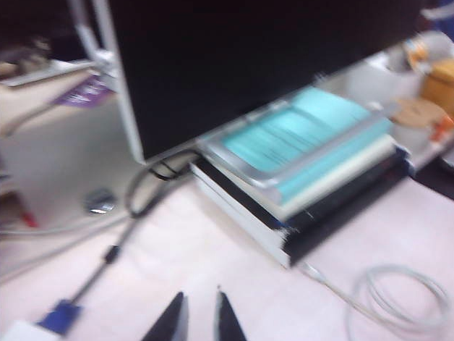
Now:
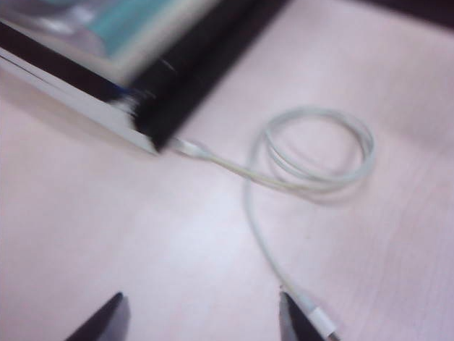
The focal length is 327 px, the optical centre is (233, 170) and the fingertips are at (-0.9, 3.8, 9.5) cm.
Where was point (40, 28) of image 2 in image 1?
[248, 182]
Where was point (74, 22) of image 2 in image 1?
[268, 183]
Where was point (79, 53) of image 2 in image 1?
[264, 199]
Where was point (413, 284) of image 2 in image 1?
out of view
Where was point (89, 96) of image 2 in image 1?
[261, 223]
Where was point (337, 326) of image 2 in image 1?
out of view
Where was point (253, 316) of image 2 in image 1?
out of view
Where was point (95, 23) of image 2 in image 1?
[280, 185]
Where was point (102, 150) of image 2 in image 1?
[254, 257]
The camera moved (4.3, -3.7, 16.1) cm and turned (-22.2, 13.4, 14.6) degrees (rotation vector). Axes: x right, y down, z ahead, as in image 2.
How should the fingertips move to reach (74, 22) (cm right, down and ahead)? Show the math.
Match in image 1: (268, 183)
Lens distortion: small
With the camera's turn undone = (268, 183) rotated by (22.2, -13.4, -14.6) degrees = (176, 52)
Parallax in x = 176 - 74 = 102 px
Pixels from centre = 176 - 233 = -57 px
Depth = (focal length * move right - pixels from centre * move ahead) / parallax = (327 * 4.3 - (-57) * 16.1) / 102 = (1406.1 - (-917.7)) / 102 = 2323.8 / 102 = 22.8 cm
Right of the camera = (x - centre x) * depth / focal length = (74 - 233) * 22.8 / 327 = -11.1 cm
Down from the camera = (y - centre y) * depth / focal length = (22 - 170) * 22.8 / 327 = -10.3 cm
Offset = (right, down, depth) - fingertips = (-11.1, -10.3, 22.8) - (-0.9, 3.8, 9.5) = (-10.2, -14.1, 13.3) cm
Is that point where the fingertips would close? no
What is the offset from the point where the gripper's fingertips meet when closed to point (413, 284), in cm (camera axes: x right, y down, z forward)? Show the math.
Match in image 1: out of view, so can't triangulate
Depth by eye: about 22.7 cm
Right of the camera = (x - centre x) * depth / focal length = (413 - 233) * 22.7 / 327 = 12.5 cm
Down from the camera = (y - centre y) * depth / focal length = (284 - 170) * 22.7 / 327 = 7.9 cm
Offset = (right, down, depth) - fingertips = (12.5, 7.9, 22.7) - (-0.9, 3.8, 9.5) = (13.4, 4.1, 13.2) cm
Is that point where the fingertips would close? no
